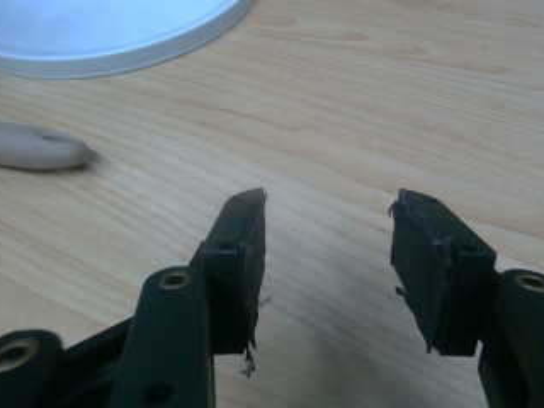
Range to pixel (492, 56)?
21.0 centimetres
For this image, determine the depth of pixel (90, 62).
21.5 centimetres
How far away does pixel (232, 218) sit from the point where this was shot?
8.8 centimetres
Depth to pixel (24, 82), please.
22.3 centimetres
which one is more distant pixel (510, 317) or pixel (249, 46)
pixel (249, 46)
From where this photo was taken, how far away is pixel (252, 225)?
8.7 centimetres
